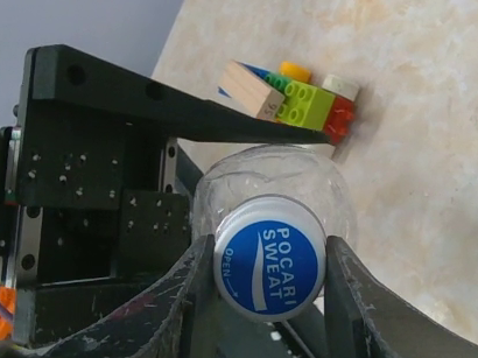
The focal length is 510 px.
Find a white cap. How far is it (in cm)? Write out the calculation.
Pixel: (268, 260)
Endpoints: (267, 321), (271, 195)
Size in the image = √((271 - 267)² + (321 - 195)²) = 126 px
True size ≈ 3.3 cm
Depth = focal length × true size / size in the image = 510 × 3.3 / 126 = 13.4 cm
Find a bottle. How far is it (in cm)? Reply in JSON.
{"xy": [272, 204], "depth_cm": 13.4}
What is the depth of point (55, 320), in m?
0.18
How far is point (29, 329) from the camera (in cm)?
17.4
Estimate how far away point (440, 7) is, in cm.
34.5
